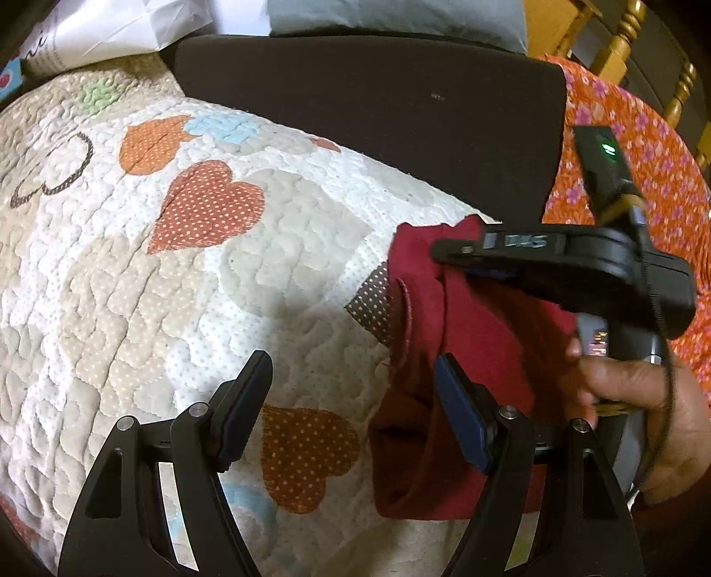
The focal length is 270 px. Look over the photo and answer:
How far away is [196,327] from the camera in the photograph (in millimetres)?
140

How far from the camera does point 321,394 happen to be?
150 mm

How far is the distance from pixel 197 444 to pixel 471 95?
1.271 ft

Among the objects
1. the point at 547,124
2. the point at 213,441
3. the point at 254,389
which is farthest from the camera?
the point at 547,124

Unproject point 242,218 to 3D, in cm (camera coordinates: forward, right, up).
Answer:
(18.3, -8.0, 5.3)

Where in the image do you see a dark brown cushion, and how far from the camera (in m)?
(378, 97), 0.276 m

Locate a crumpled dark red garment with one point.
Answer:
[467,355]

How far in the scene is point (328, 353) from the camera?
0.535 ft

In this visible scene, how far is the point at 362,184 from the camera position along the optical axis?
252 millimetres

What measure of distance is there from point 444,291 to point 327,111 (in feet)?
0.903

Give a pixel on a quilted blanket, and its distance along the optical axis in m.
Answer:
(177, 275), 0.148 m

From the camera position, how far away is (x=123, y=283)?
0.128m

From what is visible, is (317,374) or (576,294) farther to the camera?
(317,374)

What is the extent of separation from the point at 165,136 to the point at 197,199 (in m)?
0.109

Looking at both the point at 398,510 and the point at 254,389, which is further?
the point at 398,510

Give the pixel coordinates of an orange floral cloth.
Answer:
[644,187]

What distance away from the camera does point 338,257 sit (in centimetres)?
19.8

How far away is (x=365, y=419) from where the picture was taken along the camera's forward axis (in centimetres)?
15.1

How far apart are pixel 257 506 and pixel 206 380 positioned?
0.074 metres

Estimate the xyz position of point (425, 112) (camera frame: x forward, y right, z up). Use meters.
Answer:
(0.279, 0.091, 0.221)

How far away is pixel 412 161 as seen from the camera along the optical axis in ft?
1.075
